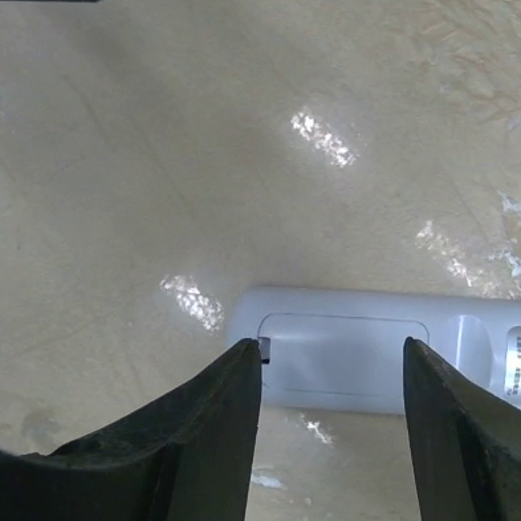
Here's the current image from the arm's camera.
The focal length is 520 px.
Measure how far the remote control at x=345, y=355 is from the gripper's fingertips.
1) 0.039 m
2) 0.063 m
1) 0.039 m
